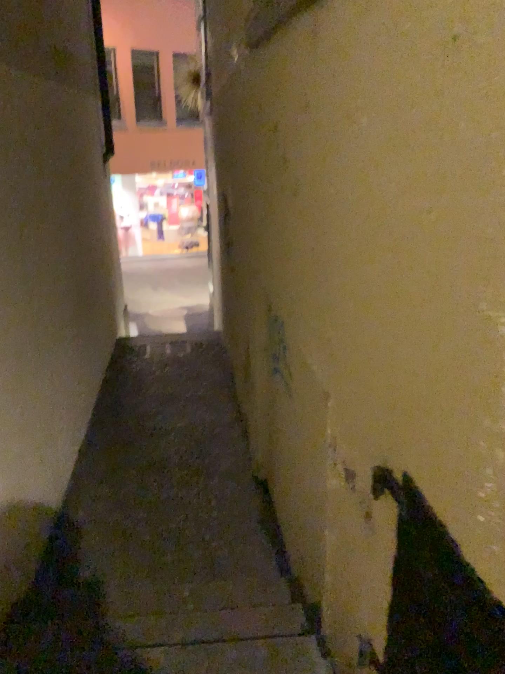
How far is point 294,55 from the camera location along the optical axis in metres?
1.78

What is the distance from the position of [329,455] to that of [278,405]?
1.21 metres

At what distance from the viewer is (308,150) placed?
1.73 metres

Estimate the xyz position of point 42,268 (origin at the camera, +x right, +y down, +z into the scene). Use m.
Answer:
(-1.33, -0.39, 3.59)

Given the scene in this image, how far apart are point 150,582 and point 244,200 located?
2348 millimetres

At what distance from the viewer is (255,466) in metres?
3.87

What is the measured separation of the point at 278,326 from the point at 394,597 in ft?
5.17

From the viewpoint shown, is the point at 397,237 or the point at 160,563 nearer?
the point at 397,237

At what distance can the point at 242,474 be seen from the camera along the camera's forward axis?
392cm

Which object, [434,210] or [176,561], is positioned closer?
[434,210]

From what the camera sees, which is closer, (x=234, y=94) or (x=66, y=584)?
(x=66, y=584)

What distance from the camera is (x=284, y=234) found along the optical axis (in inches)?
86.4

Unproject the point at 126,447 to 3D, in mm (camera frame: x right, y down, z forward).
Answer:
(-959, 903, 4312)

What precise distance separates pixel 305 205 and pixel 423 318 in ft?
2.91

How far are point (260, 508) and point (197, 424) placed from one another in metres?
1.31

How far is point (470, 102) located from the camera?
2.70 feet

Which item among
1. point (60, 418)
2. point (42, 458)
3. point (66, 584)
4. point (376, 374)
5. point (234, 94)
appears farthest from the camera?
point (60, 418)

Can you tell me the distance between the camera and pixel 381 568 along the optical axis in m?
1.35

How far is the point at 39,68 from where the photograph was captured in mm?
3900

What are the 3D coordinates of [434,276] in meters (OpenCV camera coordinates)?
(0.32, -0.09, 0.98)

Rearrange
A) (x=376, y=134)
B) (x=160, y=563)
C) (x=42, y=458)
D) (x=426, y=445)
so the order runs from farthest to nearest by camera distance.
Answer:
(x=42, y=458) > (x=160, y=563) > (x=376, y=134) > (x=426, y=445)

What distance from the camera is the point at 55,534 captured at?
3301 mm

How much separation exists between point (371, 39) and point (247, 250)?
2655 mm
